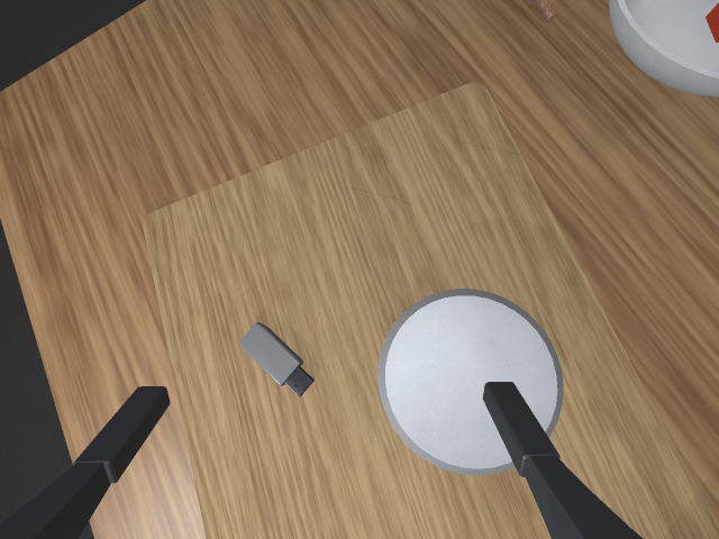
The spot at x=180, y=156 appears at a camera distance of 25.7 cm.
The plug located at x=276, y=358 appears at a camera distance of 20.5 cm.
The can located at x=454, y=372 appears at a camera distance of 16.5 cm.
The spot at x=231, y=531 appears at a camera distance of 19.8 cm.
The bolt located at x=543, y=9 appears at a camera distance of 23.0 cm.
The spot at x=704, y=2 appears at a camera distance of 21.8 cm.
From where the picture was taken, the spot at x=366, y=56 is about 25.1 cm away.
